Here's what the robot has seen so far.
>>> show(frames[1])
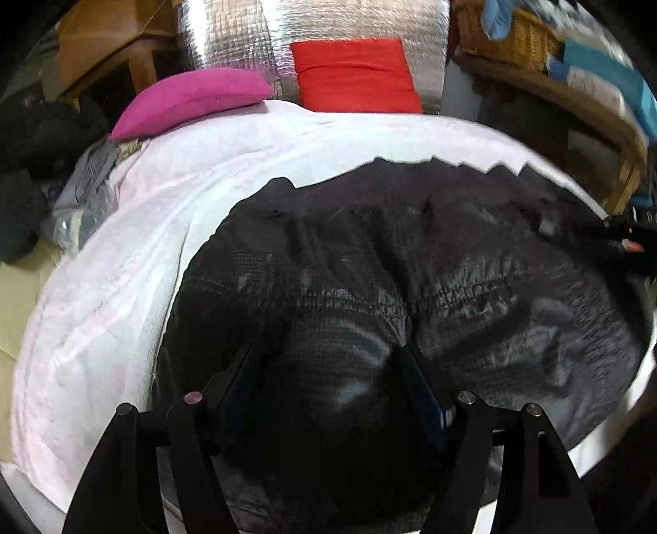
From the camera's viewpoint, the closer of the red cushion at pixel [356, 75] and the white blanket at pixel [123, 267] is the white blanket.
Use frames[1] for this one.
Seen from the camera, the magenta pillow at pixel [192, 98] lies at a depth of 0.36 m.
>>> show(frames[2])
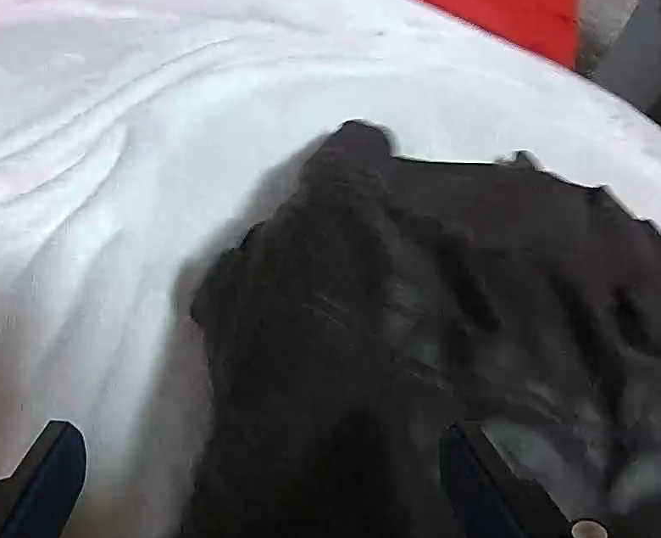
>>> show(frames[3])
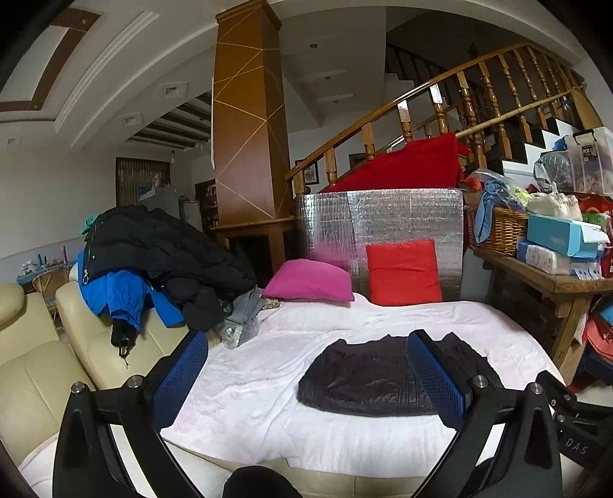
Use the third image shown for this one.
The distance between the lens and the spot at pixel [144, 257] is 0.63 m.
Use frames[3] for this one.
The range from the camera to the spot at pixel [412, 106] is 2.96 m.
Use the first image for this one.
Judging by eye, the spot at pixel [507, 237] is 0.17 m from the camera.
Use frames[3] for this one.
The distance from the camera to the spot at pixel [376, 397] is 0.44 m.
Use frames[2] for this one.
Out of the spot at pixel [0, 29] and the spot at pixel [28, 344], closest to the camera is the spot at pixel [28, 344].
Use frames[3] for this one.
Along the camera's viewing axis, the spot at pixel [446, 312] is 0.89 m out.
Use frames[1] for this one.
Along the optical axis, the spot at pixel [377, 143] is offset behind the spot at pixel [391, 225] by 0.26 m.
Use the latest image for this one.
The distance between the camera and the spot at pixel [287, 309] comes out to 1.00 m.
